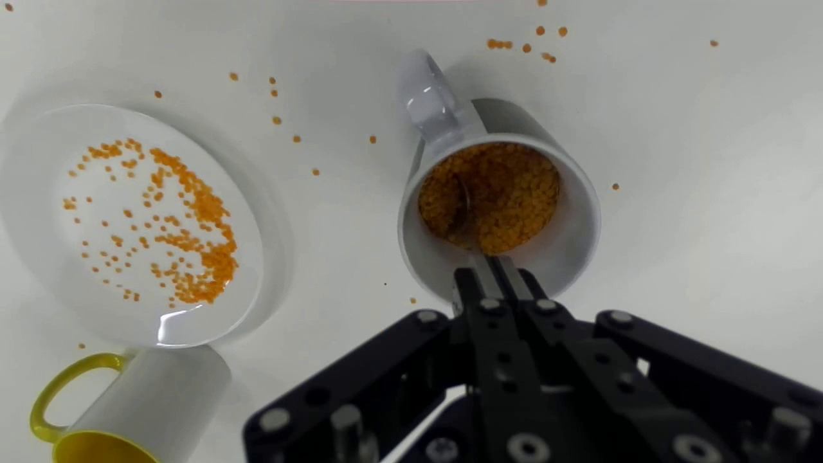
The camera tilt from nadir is 27°.
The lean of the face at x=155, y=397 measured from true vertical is 4°.
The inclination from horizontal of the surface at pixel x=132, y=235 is 0°.
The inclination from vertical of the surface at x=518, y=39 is 90°.
